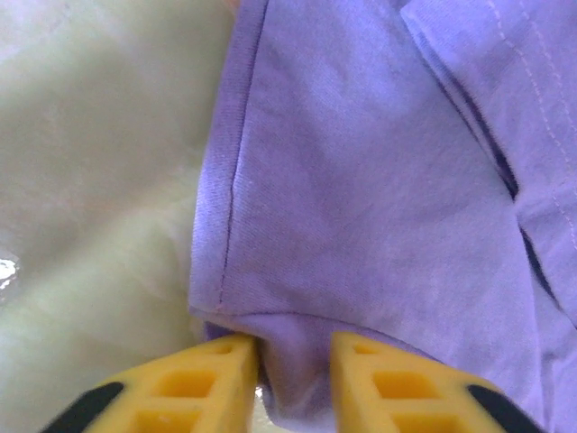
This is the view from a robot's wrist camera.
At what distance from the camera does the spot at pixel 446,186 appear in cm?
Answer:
10.4cm
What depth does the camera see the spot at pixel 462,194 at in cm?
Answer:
10.7cm
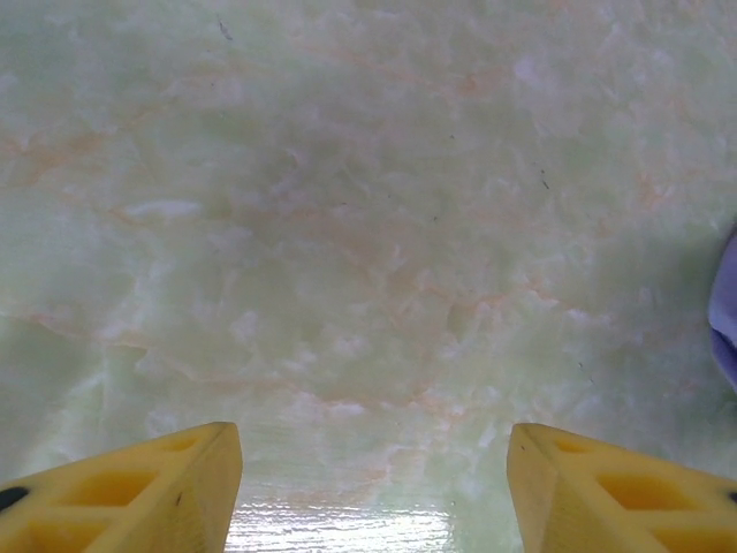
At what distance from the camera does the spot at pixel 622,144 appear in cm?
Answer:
29.3cm
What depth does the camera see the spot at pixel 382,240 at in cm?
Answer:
23.0cm
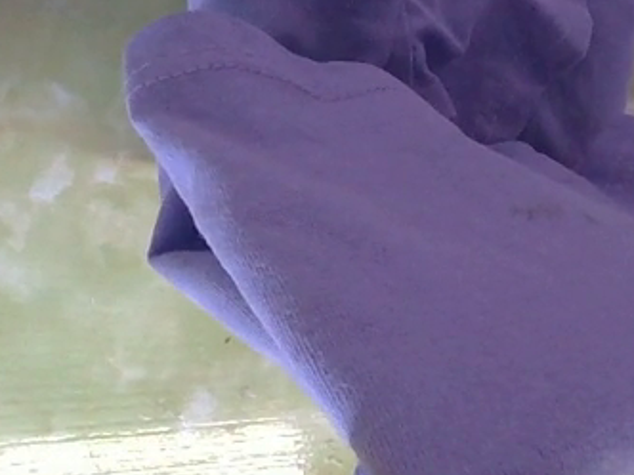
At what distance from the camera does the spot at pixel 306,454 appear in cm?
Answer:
27.2cm
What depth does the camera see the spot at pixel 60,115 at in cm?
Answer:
22.2cm
